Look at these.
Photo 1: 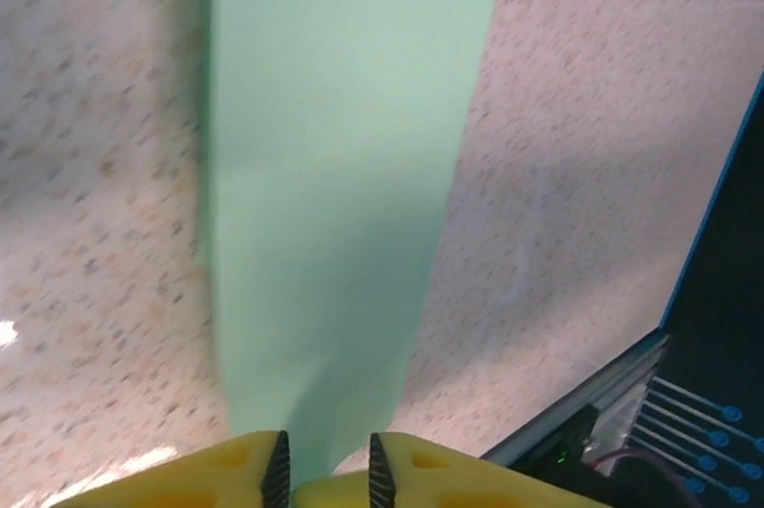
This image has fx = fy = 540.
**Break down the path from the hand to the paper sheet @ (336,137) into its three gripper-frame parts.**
Right: 1 millimetre, up: 30 millimetres, forward: 102 millimetres

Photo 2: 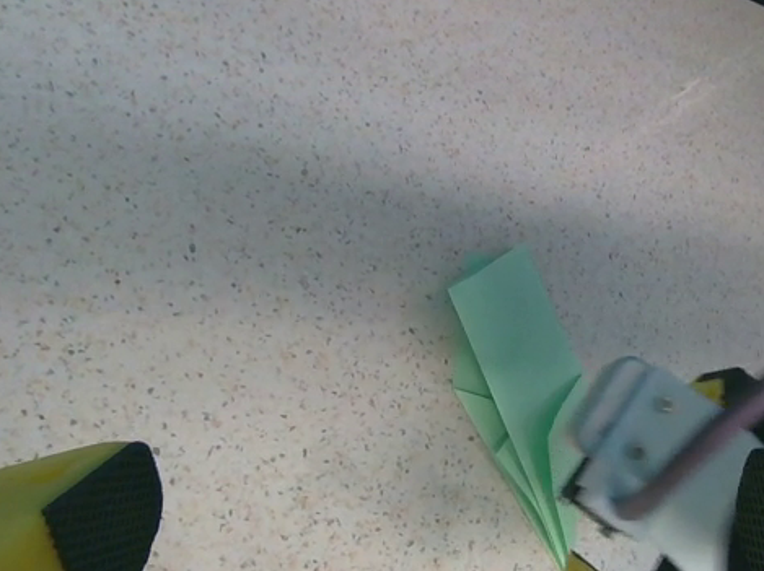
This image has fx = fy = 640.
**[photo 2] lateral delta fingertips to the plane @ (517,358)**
Right: 46 millimetres

